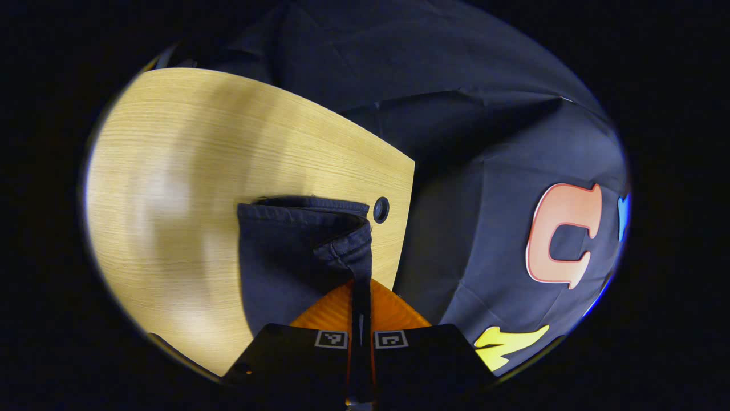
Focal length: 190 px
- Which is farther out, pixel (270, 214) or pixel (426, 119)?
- Pixel (426, 119).
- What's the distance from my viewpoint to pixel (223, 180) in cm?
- 12.8 centimetres.
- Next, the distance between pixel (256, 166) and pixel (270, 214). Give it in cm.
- 5.7 centimetres.
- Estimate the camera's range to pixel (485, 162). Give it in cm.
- 34.7 centimetres.
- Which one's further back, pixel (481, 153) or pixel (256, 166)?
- Pixel (481, 153).
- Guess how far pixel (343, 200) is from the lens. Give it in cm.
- 26.7 centimetres.
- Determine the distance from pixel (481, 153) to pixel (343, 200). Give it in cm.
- 34.9 centimetres.
